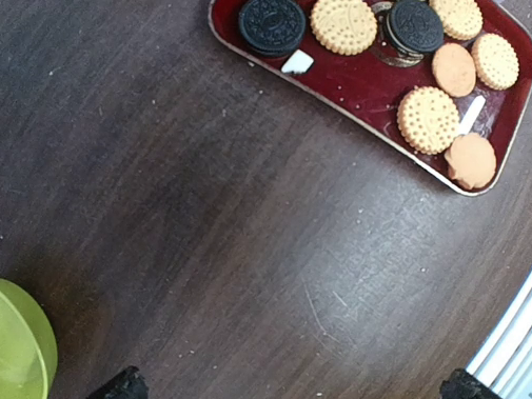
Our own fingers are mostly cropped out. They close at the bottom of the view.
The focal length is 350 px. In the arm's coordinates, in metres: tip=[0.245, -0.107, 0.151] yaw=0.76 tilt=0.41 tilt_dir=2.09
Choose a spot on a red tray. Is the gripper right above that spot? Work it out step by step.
Red tray: at (365, 88)
Going straight down, the gripper lands at: (273, 283)
Gap right in the image ≈ 0.063 m
Gap up in the image ≈ 0.135 m
Image right, in the arm's axes = (cos(yaw), sin(yaw)) = (cos(0.76), sin(0.76)) = (0.725, 0.689)
Image up, in the arm's axes = (-sin(yaw), cos(yaw)) = (-0.689, 0.725)
Move = gap right * image right + gap up * image up = 0.063 * (0.725, 0.689) + 0.135 * (-0.689, 0.725) = (-0.047, 0.141) m
New position = tip + move = (0.245, -0.107) + (-0.047, 0.141) = (0.198, 0.034) m
Distance to move = sqrt((-0.047)^2 + 0.141^2) = 0.149 m
Lined up (within 0.02 m)? 0.149 >= 0.02, so no
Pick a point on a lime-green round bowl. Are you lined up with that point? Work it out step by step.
Lime-green round bowl: at (0, 339)
Going straight down, the gripper lands at: (273, 283)
Gap right in the image ≈ -0.219 m
Gap up in the image ≈ -0.053 m
Image right, in the arm's axes = (cos(yaw), sin(yaw)) = (cos(0.76), sin(0.76)) = (0.725, 0.689)
Image up, in the arm's axes = (-sin(yaw), cos(yaw)) = (-0.689, 0.725)
Move = gap right * image right + gap up * image up = -0.219 * (0.725, 0.689) + (-0.053) * (-0.689, 0.725) = (-0.122, -0.189) m
New position = tip + move = (0.245, -0.107) + (-0.122, -0.189) = (0.123, -0.296) m
Distance to move = sqrt((-0.122)^2 + (-0.189)^2) = 0.225 m
Lined up (within 0.02 m)? 0.225 >= 0.02, so no
